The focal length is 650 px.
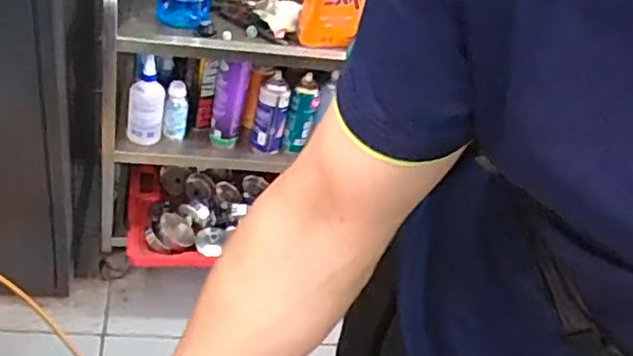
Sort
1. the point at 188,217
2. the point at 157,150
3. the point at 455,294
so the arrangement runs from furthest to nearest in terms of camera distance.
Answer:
1. the point at 188,217
2. the point at 157,150
3. the point at 455,294

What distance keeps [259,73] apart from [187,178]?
39.8 centimetres

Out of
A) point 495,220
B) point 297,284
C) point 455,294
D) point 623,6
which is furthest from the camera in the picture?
point 455,294

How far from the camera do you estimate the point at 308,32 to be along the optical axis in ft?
4.075

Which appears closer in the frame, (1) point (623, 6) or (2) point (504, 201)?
(1) point (623, 6)

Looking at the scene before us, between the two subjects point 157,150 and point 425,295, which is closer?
point 425,295

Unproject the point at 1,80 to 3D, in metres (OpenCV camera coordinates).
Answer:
(-0.695, -0.214, 1.352)

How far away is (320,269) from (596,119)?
22.2 cm

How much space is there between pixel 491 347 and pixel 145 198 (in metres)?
1.207

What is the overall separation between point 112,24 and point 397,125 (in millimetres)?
937

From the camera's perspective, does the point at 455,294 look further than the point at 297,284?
Yes

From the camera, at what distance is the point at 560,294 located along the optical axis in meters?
0.489

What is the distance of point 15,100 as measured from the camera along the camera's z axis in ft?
4.634

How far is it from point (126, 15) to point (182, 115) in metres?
0.258

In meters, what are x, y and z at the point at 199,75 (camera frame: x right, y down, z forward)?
(-0.250, -0.216, 1.355)

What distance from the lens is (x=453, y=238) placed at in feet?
1.770

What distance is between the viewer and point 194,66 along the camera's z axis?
133.7 centimetres

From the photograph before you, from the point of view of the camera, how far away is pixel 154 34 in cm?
116.5

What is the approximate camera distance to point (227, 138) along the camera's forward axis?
1.427 meters

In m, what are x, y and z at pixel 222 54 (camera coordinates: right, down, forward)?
(-0.178, -0.232, 1.202)

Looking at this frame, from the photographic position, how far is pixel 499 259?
521mm

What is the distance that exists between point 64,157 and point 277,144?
23.16 inches

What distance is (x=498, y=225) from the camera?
505 mm
